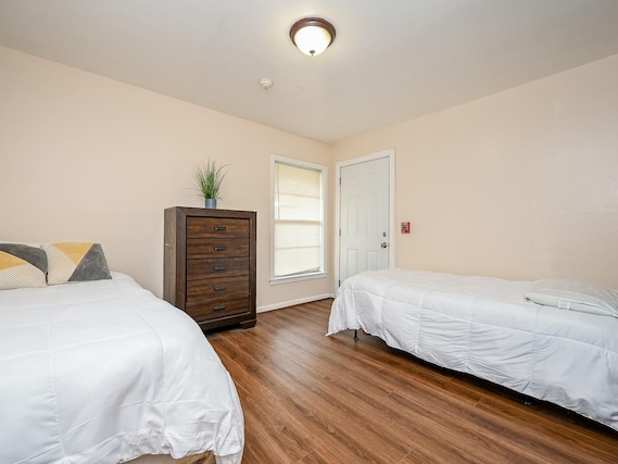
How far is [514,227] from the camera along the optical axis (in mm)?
2692

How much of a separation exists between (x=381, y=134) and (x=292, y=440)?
3.58 meters

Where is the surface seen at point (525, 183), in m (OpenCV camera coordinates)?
(2.07, -0.47, 2.62)

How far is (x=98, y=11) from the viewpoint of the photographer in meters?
1.79

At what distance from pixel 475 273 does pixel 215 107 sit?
343 cm

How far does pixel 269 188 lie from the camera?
375 cm

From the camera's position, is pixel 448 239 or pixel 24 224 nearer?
pixel 24 224

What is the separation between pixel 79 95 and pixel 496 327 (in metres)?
3.82

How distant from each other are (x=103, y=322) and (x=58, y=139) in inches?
85.0

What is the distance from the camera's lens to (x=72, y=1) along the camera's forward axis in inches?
67.6

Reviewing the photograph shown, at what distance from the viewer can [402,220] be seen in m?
3.58

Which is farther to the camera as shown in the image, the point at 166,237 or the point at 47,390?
the point at 166,237

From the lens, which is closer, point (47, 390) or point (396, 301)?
point (47, 390)

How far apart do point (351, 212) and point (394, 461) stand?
10.6ft

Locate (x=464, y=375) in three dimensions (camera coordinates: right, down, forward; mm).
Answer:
(1184, 1092, 2093)

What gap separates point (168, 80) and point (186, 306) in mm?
2149

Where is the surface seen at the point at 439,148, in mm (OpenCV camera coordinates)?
(1537, -985, 3238)

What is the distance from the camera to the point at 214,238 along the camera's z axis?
278cm

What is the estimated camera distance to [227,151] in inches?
133

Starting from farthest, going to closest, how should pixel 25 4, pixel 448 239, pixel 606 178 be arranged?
pixel 448 239 → pixel 606 178 → pixel 25 4

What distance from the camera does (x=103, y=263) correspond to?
213 cm

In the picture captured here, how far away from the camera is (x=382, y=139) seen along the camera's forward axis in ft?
12.4

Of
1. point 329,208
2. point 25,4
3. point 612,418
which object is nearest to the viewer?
point 612,418
